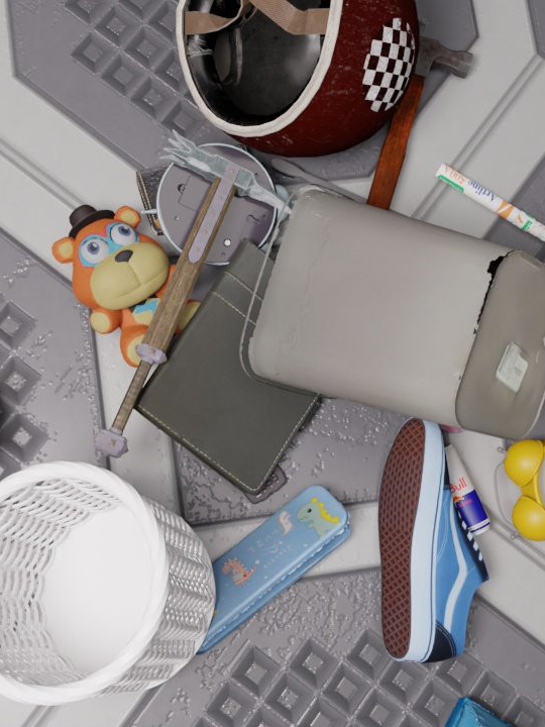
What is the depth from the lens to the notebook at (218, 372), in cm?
93.5
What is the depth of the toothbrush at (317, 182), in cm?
101.2
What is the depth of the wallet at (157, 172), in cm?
99.4
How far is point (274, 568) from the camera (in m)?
0.884
